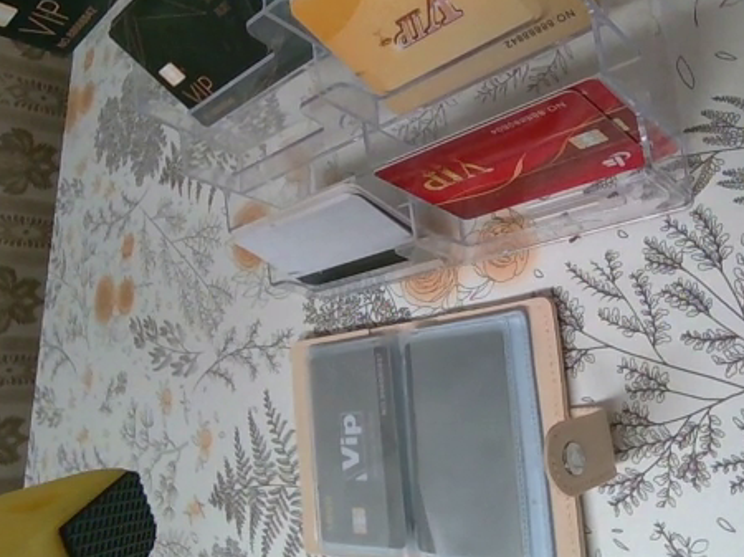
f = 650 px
Vertical direction in the photo, the red card at [518, 157] to the dark Vip card at [352, 457]: down.
To line up with the gripper, the red card at [518, 157] must be moved to the left in this image.
In the photo, the dark Vip card at [352, 457] appears, relative to the black card at [195, 19], more to the right.
Considering only the image's vertical axis, the way the black card at [195, 19] lies from the red card at [518, 157] is up.
